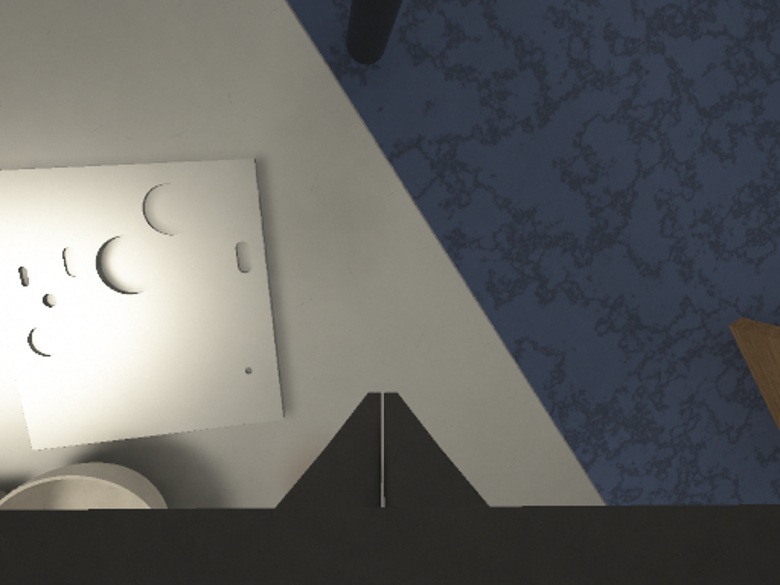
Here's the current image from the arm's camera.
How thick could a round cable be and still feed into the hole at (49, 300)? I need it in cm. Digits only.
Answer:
1.1
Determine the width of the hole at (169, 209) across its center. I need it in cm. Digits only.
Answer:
3.8
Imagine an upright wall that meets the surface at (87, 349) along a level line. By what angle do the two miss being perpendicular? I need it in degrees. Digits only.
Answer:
0
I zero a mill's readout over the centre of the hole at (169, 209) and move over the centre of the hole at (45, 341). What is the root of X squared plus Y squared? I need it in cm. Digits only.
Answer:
13.9
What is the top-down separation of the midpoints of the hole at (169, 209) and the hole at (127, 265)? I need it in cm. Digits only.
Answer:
5.4
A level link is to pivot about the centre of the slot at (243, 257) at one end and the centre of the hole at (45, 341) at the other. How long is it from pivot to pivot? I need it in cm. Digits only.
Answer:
16.3
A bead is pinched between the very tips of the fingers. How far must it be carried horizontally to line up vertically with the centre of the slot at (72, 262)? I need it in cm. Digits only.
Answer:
20.4
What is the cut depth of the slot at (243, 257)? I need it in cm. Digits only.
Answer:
0.6
